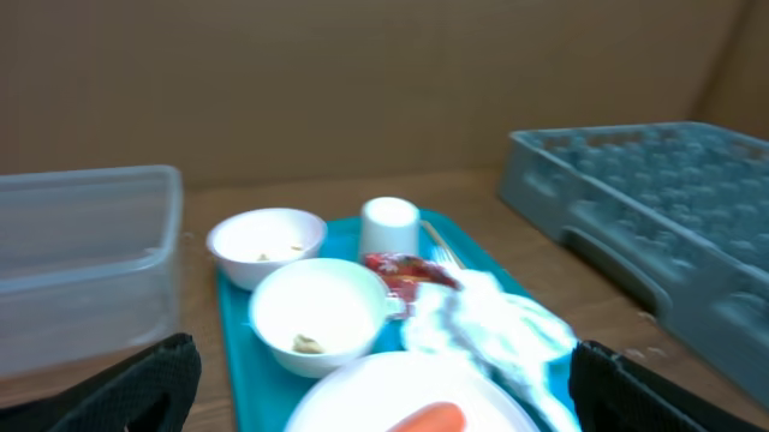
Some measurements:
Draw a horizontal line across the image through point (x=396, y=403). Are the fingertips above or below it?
above
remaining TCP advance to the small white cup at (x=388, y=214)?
roughly 305 mm
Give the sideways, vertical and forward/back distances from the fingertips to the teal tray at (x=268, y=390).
96 mm to the left, 196 mm down and 152 mm forward
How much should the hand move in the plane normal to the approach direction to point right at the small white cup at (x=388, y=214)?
3 mm to the right and 108 mm down
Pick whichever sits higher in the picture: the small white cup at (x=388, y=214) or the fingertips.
the small white cup at (x=388, y=214)
